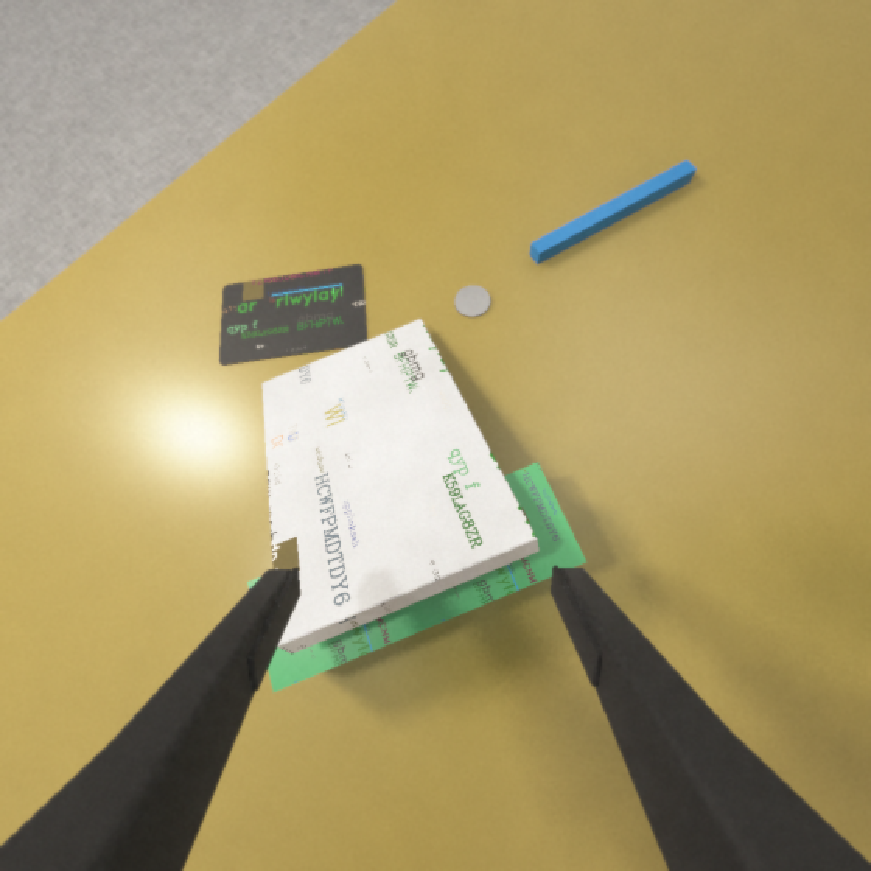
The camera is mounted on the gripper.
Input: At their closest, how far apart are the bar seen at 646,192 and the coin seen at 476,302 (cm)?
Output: 3
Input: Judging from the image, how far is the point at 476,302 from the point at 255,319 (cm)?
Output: 13
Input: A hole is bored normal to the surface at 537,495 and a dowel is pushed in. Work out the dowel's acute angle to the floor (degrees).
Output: 90
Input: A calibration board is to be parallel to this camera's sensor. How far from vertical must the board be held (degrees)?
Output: 72
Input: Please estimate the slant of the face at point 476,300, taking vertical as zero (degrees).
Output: 90
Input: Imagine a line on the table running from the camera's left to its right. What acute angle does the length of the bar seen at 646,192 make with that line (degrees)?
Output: 29
